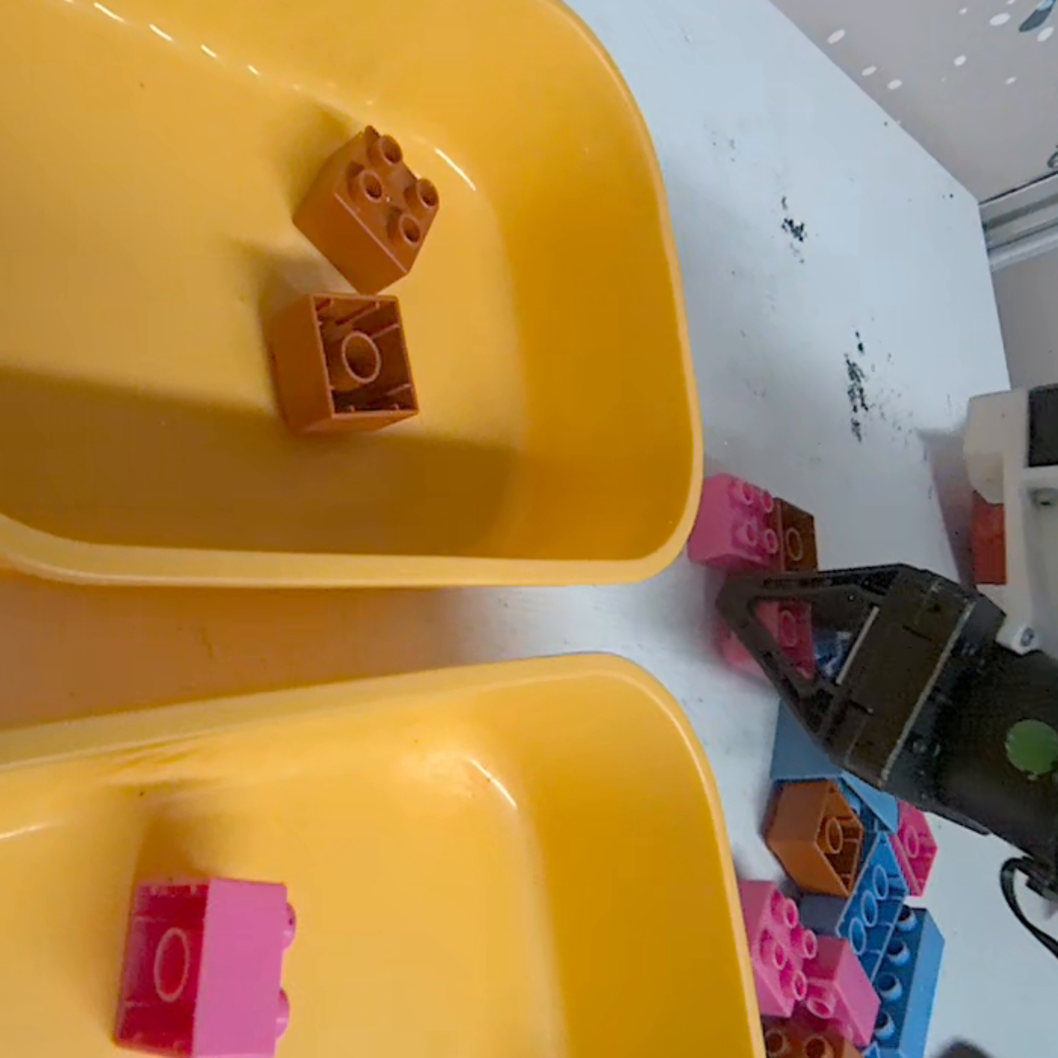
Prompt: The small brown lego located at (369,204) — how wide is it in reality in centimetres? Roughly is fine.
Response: ~4 centimeters

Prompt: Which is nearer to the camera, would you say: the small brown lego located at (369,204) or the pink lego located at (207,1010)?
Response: The pink lego

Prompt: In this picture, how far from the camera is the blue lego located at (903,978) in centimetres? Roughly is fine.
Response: ~41 centimeters

